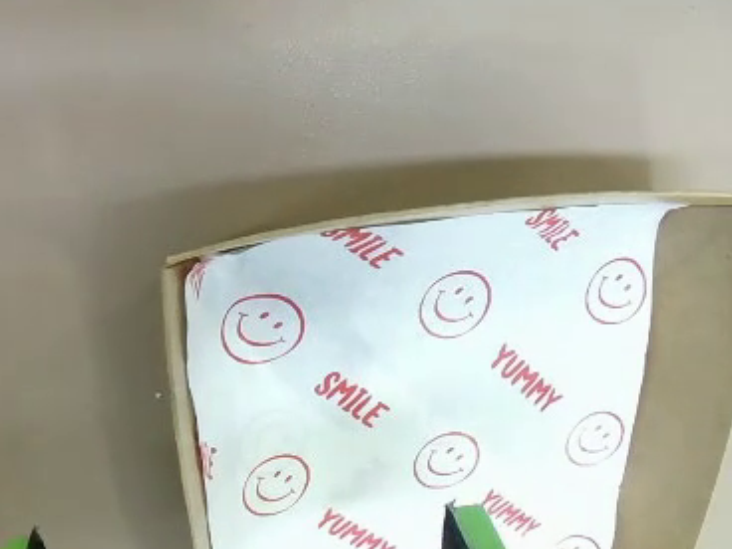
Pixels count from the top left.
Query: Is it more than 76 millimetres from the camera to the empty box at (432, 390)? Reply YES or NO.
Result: YES
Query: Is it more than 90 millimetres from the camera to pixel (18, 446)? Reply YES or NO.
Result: YES
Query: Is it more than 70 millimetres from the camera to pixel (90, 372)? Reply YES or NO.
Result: YES
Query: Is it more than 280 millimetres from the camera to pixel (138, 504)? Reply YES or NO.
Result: NO
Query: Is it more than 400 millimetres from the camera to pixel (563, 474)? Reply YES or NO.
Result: NO
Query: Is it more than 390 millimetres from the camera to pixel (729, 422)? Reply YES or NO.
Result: NO
